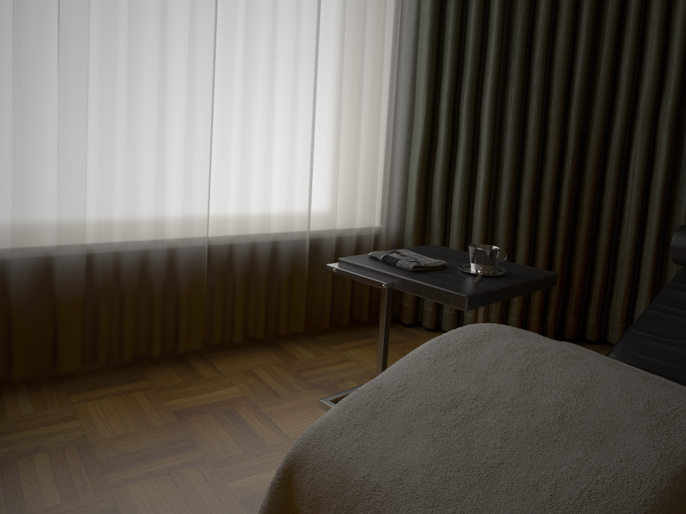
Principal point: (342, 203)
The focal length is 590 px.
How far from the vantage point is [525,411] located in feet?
3.40

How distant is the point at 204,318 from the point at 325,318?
58 cm

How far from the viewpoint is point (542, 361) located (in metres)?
1.17

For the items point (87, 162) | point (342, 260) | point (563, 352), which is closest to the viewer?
point (563, 352)

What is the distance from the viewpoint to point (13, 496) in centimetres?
146

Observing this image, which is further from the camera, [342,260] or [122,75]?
[122,75]

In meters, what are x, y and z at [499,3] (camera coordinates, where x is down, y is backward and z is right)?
(-0.88, -2.58, 0.68)

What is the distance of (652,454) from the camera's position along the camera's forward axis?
0.89 m

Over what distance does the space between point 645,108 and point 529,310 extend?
103cm

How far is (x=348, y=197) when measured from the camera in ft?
8.82

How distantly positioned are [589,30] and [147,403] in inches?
90.6

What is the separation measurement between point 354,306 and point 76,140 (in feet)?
4.73

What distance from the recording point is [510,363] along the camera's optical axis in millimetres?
1178

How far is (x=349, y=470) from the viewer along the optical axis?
3.38 ft

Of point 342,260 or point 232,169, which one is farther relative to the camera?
point 232,169

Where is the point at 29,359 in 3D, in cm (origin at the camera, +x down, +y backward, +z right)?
(53, -203, -107)

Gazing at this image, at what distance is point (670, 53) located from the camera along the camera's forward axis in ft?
8.33

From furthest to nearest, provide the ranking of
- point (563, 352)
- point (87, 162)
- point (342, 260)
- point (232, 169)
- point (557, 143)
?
point (557, 143) > point (232, 169) > point (87, 162) > point (342, 260) > point (563, 352)

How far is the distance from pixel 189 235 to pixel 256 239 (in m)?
0.31

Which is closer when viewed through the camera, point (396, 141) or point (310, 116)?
point (310, 116)

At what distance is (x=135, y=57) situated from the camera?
208 cm

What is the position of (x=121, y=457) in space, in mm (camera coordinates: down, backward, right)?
(707, -1649, -617)

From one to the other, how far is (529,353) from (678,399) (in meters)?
0.27
